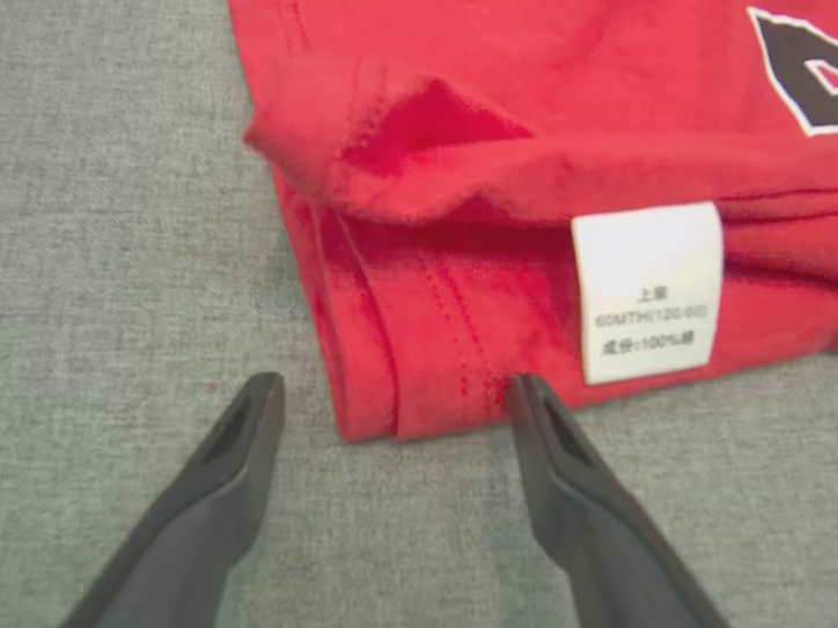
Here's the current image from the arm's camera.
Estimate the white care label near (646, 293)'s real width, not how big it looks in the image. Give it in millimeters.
27 mm

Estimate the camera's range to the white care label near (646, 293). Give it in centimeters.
10.2 cm

